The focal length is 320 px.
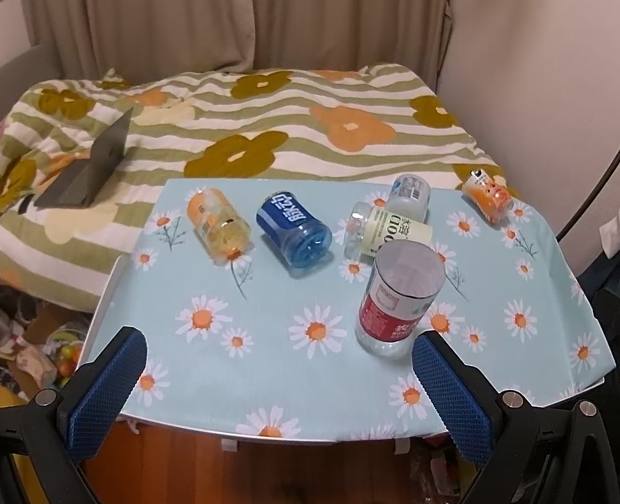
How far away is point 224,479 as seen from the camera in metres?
0.80

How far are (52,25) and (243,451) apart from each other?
2173 mm

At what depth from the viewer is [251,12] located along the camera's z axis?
1.09 meters

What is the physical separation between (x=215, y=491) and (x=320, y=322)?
849 mm

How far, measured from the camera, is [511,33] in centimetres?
78.2

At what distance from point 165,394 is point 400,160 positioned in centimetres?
83.9

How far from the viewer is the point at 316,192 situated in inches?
20.08

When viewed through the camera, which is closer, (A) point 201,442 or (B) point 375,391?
(B) point 375,391

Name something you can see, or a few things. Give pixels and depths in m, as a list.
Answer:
- flowered quilt (231,131): 0.979 m
- open laptop (94,167): 0.674 m
- red label (395,300): 0.259 m
- floor (172,486): 0.749 m
- daisy-print table (283,367): 0.325 m

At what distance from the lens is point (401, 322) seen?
279 millimetres

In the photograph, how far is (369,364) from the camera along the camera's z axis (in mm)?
332

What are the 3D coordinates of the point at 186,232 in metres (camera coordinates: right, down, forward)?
(-0.181, -0.029, 0.439)

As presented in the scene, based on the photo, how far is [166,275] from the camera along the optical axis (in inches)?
15.27

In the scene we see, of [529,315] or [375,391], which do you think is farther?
[529,315]

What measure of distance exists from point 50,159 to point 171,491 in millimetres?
1220

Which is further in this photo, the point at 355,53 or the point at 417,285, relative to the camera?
the point at 355,53

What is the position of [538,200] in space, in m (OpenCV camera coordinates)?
(0.779, -0.163, 0.854)

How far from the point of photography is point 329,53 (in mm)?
1406
